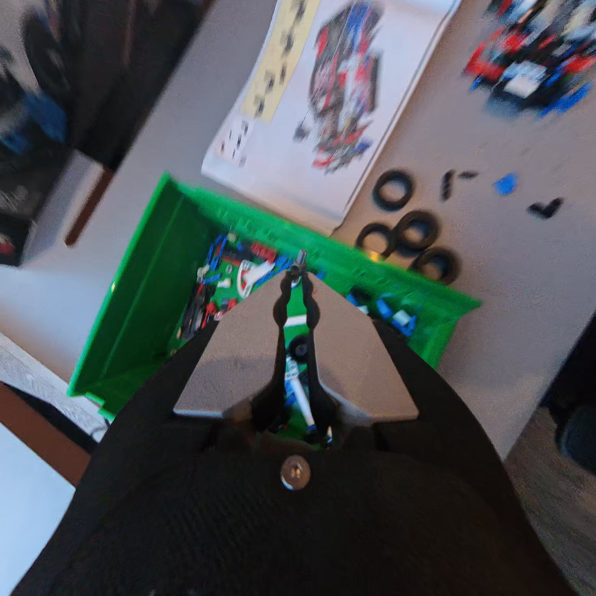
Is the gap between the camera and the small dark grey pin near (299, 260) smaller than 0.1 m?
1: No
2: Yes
1
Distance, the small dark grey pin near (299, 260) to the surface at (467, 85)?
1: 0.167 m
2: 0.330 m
2
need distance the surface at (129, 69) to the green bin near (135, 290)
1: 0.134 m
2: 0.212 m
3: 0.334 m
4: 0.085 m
3
